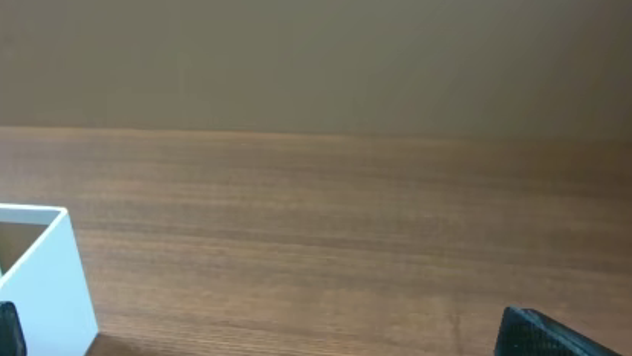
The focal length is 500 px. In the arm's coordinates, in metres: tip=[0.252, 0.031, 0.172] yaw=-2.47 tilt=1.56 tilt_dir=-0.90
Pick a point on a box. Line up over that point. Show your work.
Box: pixel (45, 286)
Where the gripper would land: below the picture
Error right in the picture ≈ -0.131 m
Error up in the picture ≈ 0.142 m
Picture right, in the arm's axes = (cos(yaw), sin(yaw)) = (cos(-2.47), sin(-2.47)) = (-0.783, -0.622)
Picture up, in the arm's axes = (-sin(yaw), cos(yaw)) = (0.622, -0.783)
Move = error right × picture right + error up × picture up = -0.131 × (-0.783, -0.622) + 0.142 × (0.622, -0.783) = (0.191, -0.030) m
Target = tip + move = (0.252, 0.031) + (0.191, -0.030) = (0.443, 0.001) m
Length of the move = √(0.191² + (-0.030)²) = 0.193 m
Lined up before moving (within 0.02 m)? 0.193 ≥ 0.02, so no
